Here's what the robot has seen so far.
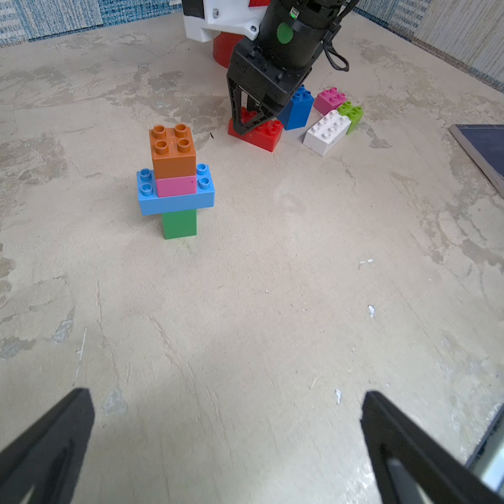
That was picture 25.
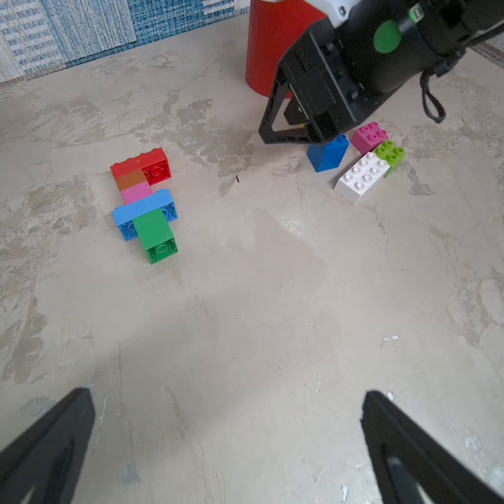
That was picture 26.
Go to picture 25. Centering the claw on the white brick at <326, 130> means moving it 12 centimetres right and 5 centimetres up.
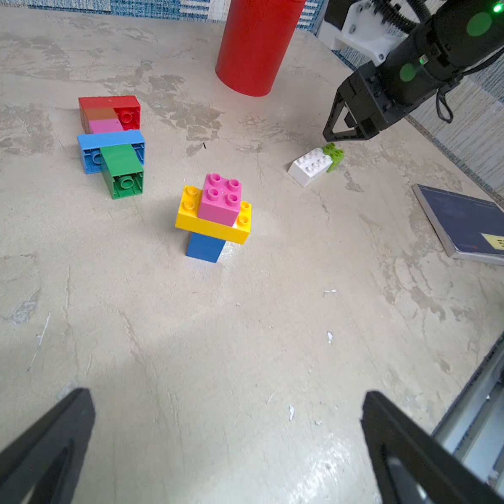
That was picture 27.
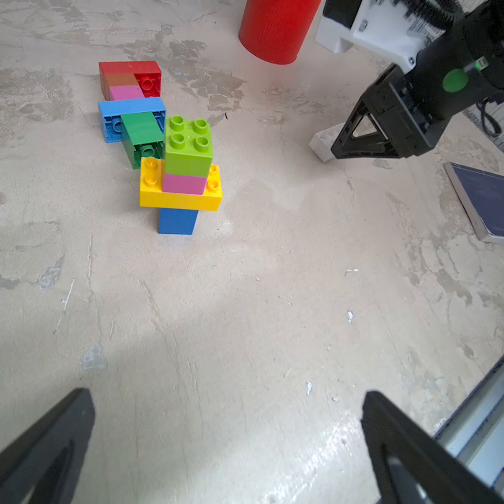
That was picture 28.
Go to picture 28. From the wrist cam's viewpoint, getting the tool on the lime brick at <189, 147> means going up.
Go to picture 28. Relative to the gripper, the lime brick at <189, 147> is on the left.
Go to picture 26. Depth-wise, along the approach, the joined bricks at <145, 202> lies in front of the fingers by 22 centimetres.
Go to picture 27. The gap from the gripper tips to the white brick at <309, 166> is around 34 centimetres.
